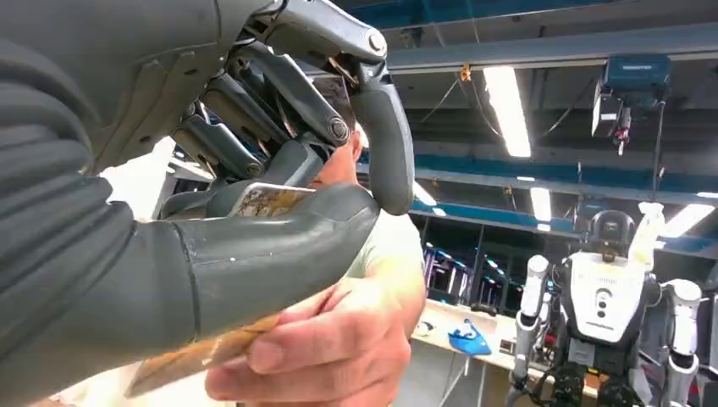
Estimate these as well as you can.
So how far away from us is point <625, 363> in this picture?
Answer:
169 cm.
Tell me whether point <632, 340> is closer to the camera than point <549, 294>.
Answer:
Yep.
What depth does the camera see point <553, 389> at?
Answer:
183 cm.
